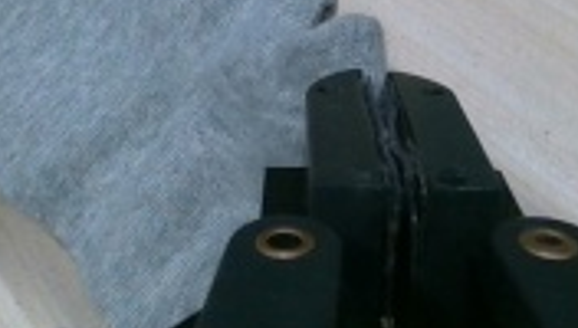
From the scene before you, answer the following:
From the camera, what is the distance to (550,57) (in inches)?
7.10

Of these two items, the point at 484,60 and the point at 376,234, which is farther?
the point at 484,60

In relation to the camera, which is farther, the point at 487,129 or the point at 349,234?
the point at 487,129

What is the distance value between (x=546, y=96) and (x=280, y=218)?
0.122 meters

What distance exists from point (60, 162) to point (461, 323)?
11.8 cm

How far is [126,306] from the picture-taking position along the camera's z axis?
6.12 inches

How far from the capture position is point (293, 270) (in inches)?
2.65

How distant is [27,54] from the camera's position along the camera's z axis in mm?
176

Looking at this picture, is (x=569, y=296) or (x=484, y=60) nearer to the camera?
(x=569, y=296)

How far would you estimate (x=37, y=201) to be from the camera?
17.1 cm

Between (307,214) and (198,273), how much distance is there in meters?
0.078

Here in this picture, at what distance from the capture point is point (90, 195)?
6.67 inches

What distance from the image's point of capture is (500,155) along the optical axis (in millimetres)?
172

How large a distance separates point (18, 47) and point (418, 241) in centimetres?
13.4

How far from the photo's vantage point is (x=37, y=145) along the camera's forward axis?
6.74 inches

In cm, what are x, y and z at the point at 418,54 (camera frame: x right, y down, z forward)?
(3.5, -3.0, 18.8)

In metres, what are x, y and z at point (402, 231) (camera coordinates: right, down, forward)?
(0.013, 0.007, 0.081)

